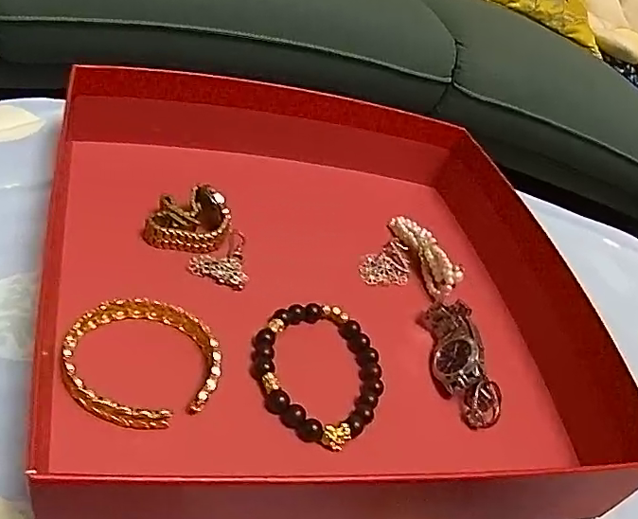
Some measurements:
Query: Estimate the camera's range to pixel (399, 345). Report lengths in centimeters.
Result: 26.7 centimeters or so.
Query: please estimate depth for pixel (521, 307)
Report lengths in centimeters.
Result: Depth: 31.0 centimeters.
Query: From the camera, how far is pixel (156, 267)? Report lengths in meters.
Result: 0.251 meters from the camera.
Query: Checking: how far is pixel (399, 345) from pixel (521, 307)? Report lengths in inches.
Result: About 3.5 inches, straight-line.
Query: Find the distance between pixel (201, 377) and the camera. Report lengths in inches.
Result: 8.4 inches.
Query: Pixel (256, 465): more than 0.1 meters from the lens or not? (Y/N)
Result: Y.
